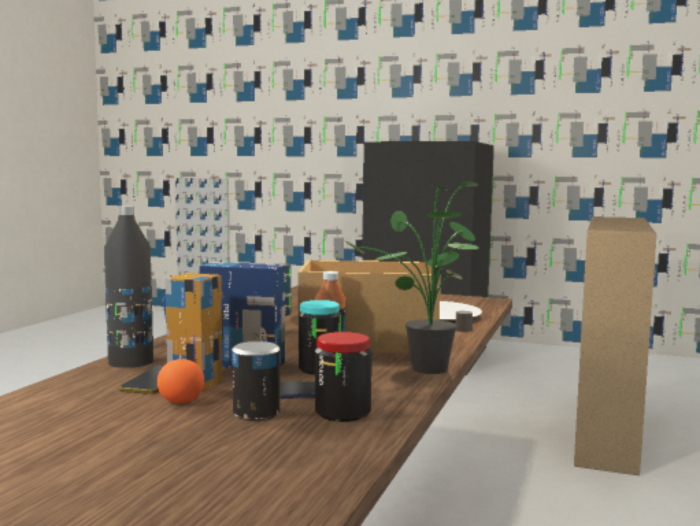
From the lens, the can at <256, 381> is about 1.10m away.
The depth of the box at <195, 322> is 1.24m.
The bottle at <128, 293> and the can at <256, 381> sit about 0.41m from each other.
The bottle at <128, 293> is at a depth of 1.38m.
